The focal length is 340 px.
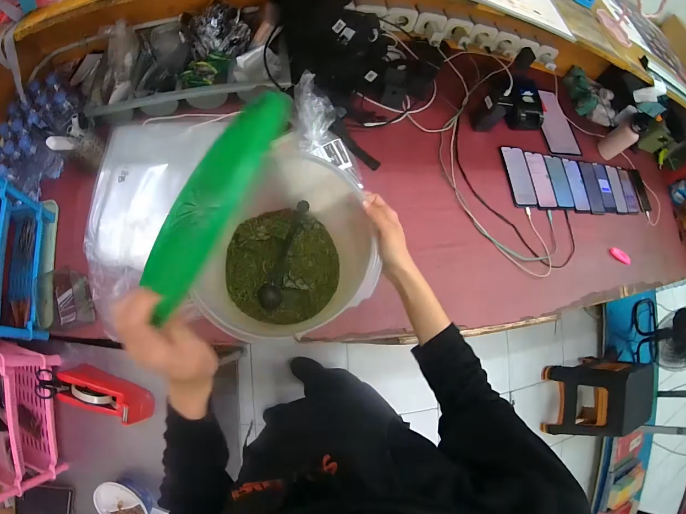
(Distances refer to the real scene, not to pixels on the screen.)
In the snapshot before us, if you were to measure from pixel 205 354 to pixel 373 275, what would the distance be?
9.43 inches

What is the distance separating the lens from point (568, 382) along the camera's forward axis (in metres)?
1.369

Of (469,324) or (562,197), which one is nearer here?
(469,324)

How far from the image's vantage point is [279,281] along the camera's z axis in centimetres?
59.4

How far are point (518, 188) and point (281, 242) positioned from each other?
1.949 ft

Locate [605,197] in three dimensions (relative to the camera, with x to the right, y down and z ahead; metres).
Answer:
(0.825, -0.172, 0.811)

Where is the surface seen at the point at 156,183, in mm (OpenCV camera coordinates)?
(-381, -148, 606)

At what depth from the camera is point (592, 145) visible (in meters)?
0.863

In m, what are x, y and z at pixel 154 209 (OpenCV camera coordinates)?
(-0.375, -0.093, 0.594)

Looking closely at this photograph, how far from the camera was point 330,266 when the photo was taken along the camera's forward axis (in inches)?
24.23

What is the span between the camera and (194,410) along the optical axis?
263 mm

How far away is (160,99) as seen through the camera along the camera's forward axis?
60.5cm

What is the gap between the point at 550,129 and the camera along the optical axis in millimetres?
844

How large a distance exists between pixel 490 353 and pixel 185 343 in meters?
1.573

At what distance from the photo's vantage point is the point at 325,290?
0.611 m

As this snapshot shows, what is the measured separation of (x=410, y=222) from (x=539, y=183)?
41.6cm

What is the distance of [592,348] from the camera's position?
1.476 metres

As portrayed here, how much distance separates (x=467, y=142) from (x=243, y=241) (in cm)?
58.5

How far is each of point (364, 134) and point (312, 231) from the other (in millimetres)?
270
